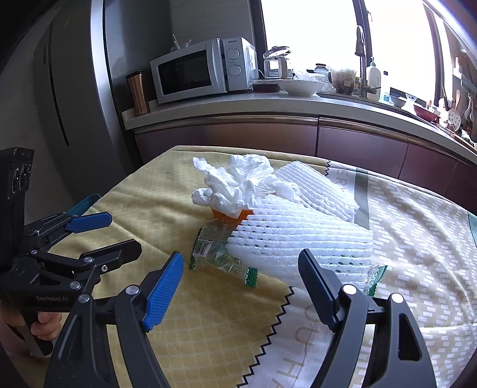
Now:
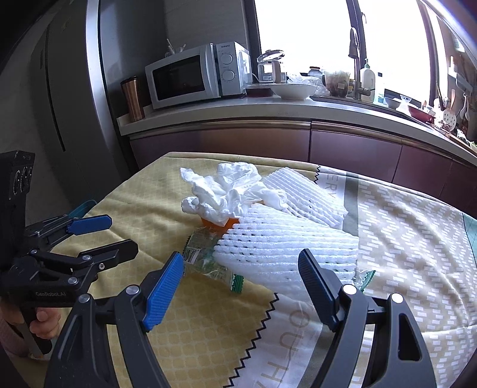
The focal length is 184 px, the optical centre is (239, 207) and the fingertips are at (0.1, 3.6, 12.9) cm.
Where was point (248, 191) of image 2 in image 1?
[261, 183]
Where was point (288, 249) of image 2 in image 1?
[304, 242]
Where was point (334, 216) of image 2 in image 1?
[346, 210]
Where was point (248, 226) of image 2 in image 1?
[263, 217]
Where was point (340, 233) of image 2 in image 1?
[354, 227]
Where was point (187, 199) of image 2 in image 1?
[198, 190]
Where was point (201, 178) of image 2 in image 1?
[214, 169]
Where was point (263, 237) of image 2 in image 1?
[279, 229]
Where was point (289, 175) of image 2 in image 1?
[300, 168]
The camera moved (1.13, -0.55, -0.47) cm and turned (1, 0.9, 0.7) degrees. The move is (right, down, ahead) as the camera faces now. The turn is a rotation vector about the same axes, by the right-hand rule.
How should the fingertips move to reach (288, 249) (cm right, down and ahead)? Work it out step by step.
In image 1: (304, 242)
Lens distortion: too large to triangulate
Depth: about 13.6 cm
Right of the camera: about 3.7 cm
Down from the camera: about 3.3 cm
Offset = (right, down, depth) - fingertips = (3.7, 3.3, 13.6) - (0.1, 3.6, 12.9) = (3.6, -0.3, 0.7) cm
Would the fingertips close on that exact spot? maybe
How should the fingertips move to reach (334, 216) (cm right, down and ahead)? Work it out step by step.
In image 1: (346, 210)
Lens distortion: too large to triangulate
Depth: about 21.2 cm
Right of the camera: about 12.2 cm
Down from the camera: about 1.2 cm
Offset = (right, down, depth) - fingertips = (12.2, 1.2, 21.2) - (0.1, 3.6, 12.9) = (12.1, -2.4, 8.3) cm
Would the fingertips close on that exact spot? no
